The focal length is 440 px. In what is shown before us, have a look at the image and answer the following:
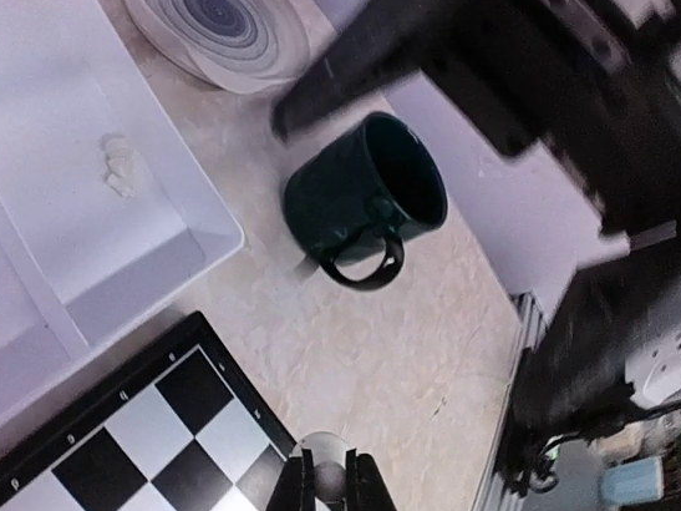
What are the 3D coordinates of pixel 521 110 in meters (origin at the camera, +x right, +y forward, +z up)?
(0.060, 0.131, 0.047)

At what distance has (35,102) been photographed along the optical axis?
0.192 metres

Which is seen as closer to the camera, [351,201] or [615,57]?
[615,57]

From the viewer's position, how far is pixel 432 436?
0.340 m

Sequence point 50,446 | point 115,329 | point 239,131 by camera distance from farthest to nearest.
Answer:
point 239,131, point 115,329, point 50,446

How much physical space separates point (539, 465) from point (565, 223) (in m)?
0.324

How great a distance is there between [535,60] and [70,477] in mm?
227

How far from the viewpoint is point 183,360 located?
0.199 metres

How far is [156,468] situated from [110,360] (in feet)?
0.179

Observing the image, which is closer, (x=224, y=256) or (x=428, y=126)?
(x=224, y=256)

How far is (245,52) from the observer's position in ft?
1.082

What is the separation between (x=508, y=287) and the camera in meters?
0.652

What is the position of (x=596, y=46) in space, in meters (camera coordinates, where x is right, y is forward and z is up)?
(0.075, 0.102, 0.060)

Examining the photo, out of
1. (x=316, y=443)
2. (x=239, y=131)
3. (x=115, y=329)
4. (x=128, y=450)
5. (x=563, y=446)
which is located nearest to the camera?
(x=316, y=443)

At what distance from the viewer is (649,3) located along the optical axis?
0.087m

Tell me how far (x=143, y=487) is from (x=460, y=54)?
0.211m

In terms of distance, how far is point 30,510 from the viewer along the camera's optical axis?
0.120 m

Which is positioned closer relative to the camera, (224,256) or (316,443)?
(316,443)

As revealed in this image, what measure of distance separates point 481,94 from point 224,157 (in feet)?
0.645

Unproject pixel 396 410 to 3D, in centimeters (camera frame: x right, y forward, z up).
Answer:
(4.3, 32.0, -11.8)

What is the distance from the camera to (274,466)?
212 mm

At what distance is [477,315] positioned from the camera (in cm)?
47.3

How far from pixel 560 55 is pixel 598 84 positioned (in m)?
0.014
